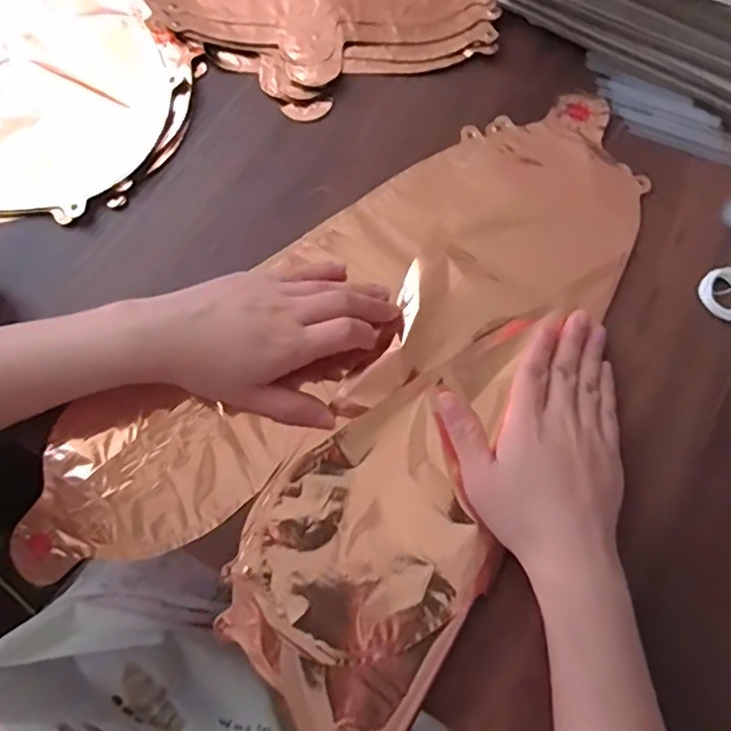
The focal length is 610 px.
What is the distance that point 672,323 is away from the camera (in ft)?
1.29

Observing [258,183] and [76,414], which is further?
[258,183]

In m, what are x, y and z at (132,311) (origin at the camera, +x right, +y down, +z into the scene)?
(-0.127, -0.030, 0.336)

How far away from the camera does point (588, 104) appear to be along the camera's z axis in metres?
0.43

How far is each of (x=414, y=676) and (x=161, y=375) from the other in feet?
0.69

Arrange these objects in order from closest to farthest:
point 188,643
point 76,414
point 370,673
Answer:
point 370,673, point 76,414, point 188,643

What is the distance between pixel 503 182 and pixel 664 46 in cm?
14.8

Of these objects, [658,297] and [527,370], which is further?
[658,297]

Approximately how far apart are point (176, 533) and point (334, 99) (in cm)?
30.7

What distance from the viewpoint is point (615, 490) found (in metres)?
0.34

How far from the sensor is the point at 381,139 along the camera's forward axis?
42.5cm

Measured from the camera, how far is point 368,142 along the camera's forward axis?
0.43 m

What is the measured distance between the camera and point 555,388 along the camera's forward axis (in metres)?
0.35

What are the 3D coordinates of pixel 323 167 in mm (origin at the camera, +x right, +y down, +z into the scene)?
(-29, -140, 422)

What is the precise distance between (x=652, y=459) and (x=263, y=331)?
24.4 centimetres

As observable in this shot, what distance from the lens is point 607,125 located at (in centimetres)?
42.2

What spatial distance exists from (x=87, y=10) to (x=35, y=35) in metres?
0.04

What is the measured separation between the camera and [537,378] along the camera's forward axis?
1.165 feet

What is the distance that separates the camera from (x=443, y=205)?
1.324ft

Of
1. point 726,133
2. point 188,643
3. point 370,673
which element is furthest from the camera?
point 188,643

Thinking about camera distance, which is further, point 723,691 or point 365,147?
point 365,147

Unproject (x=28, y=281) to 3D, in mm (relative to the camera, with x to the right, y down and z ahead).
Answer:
(-215, -55, 391)

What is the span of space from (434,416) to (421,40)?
0.28 meters
